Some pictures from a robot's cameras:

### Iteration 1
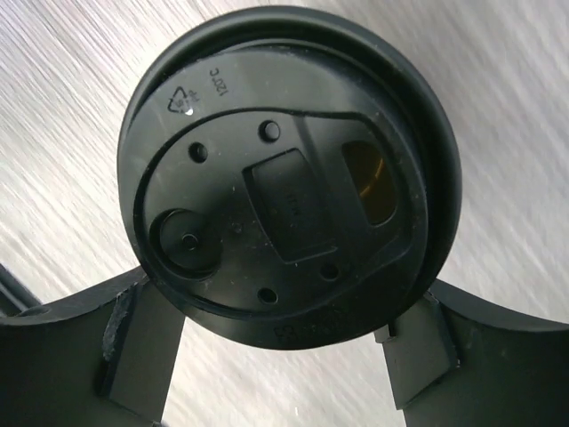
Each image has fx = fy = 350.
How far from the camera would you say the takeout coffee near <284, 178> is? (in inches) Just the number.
3

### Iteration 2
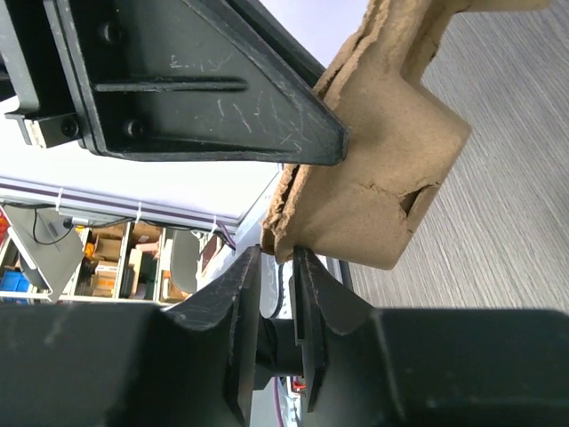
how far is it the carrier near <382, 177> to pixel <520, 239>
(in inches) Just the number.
7
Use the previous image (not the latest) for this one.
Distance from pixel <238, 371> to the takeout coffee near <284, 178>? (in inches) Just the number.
8

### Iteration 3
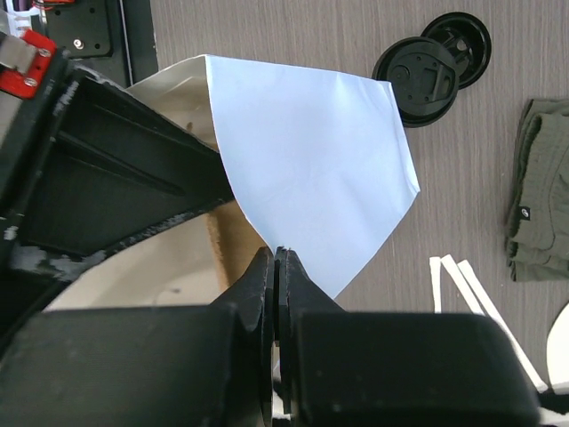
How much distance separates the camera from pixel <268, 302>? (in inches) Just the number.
3
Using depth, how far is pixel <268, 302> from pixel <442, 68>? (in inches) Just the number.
13
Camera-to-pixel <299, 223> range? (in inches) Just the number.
7
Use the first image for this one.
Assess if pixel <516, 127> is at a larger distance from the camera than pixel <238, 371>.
No.
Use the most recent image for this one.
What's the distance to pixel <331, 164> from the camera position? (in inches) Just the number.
8

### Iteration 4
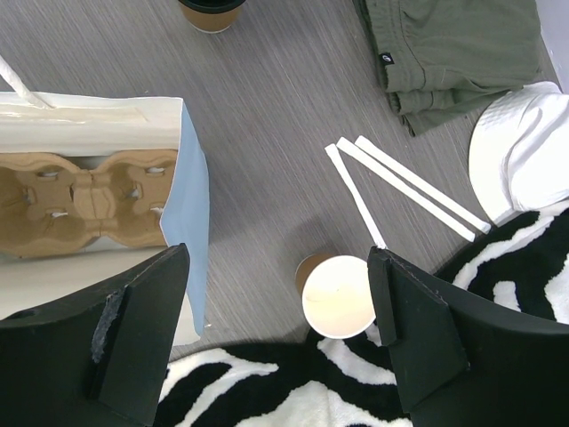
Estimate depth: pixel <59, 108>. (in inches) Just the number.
6
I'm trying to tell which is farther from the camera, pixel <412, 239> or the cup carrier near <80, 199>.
pixel <412, 239>
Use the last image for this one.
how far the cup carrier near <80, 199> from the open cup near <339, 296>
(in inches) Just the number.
11
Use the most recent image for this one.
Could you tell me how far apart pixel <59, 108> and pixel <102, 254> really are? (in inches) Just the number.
10
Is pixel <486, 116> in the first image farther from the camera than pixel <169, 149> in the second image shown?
Yes.
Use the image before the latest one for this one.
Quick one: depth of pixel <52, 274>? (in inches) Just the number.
4
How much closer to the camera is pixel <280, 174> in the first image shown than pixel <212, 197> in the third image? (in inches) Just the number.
3
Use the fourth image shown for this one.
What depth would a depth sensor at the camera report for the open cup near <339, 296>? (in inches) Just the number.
14
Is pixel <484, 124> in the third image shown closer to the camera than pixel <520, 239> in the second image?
No.
